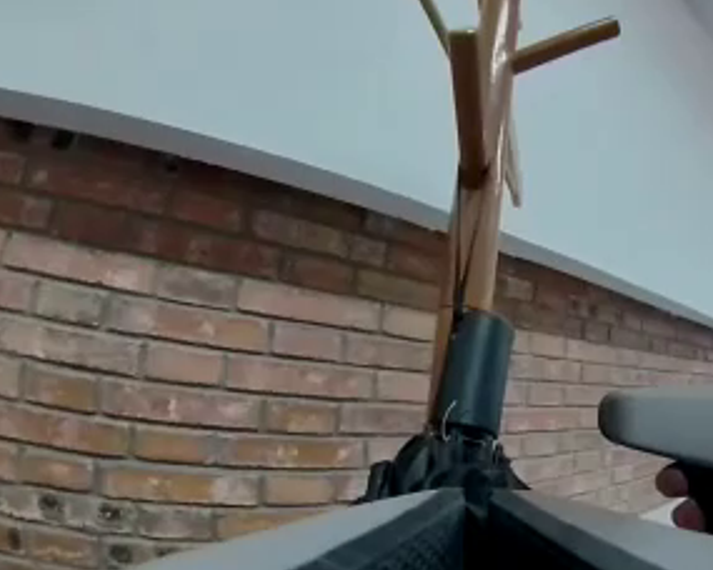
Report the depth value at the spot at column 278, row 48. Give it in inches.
20.5 inches

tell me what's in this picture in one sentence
a folded black umbrella hangs from a wooden coat stand in front of a brick wall with a plain pale surface above it, with grey and black parts of the gripper at the bottom and some fingertips at the right edge.

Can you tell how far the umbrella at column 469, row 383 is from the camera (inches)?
5.9 inches

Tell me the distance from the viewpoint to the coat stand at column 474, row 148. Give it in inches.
7.9 inches

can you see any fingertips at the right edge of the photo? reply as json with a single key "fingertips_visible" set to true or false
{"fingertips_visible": true}

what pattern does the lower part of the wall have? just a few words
staggered rows of bricks

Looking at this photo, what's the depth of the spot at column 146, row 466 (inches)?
20.4 inches

